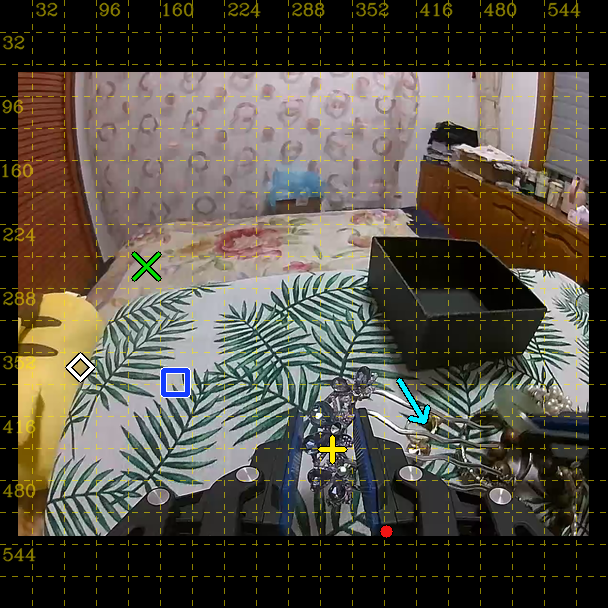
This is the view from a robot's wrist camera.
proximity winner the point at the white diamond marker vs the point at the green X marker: the point at the white diamond marker
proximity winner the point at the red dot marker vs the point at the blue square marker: the point at the red dot marker
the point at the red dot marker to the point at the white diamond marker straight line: 55.9 cm
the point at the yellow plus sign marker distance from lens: 11.5 cm
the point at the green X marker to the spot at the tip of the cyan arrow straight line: 103.8 cm
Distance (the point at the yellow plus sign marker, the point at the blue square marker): 15.0 cm
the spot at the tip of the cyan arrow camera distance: 17.6 cm
